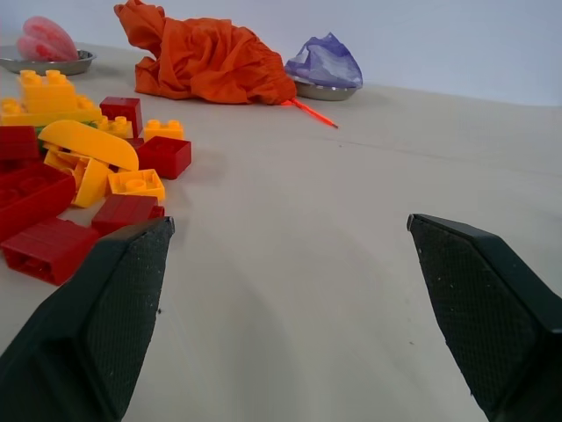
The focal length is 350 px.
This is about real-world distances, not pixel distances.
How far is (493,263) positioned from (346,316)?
0.103m

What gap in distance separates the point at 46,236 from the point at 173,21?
1.213 feet

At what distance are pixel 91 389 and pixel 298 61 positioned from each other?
0.561 m

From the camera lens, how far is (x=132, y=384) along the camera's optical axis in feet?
0.239

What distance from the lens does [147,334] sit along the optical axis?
0.082 metres

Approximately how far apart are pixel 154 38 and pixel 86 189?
1.038 feet

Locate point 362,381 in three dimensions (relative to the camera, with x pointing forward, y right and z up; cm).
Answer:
(13.5, 3.3, -6.7)

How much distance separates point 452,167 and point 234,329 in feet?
0.943

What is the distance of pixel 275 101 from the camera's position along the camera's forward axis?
491 mm

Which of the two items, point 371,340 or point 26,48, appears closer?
point 371,340

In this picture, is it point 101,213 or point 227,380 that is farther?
point 101,213

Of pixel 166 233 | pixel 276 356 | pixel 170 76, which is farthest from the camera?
pixel 170 76

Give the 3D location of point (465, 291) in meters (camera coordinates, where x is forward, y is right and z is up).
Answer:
(0.075, 0.041, -0.018)

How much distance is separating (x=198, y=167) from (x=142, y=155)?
5.6cm

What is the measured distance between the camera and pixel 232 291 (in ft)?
0.573

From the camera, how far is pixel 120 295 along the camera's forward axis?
6.8 centimetres

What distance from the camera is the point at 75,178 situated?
21.9cm

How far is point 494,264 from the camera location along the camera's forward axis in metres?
0.068

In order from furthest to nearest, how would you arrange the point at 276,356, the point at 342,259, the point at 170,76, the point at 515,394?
the point at 170,76 > the point at 342,259 > the point at 276,356 > the point at 515,394

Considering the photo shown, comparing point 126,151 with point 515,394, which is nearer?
point 515,394

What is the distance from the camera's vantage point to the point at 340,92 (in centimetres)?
54.6

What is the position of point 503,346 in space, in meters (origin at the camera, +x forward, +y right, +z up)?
(0.064, 0.042, -0.026)

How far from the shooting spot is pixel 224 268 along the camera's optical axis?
19.2 cm
